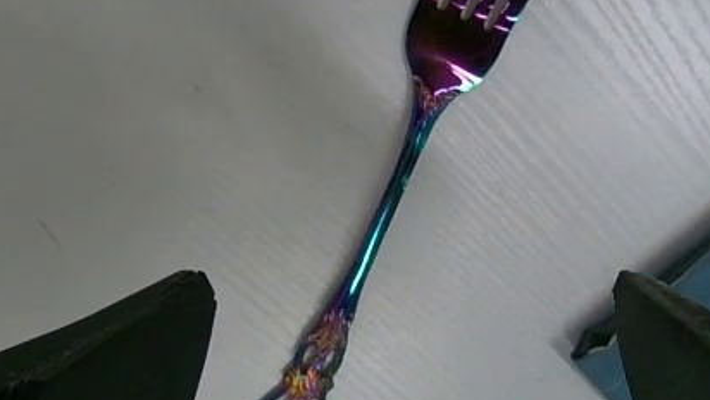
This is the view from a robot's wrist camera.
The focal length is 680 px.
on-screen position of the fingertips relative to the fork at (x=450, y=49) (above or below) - Below.
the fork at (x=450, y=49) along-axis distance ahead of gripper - 7 centimetres.
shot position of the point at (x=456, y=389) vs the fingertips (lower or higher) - Lower.
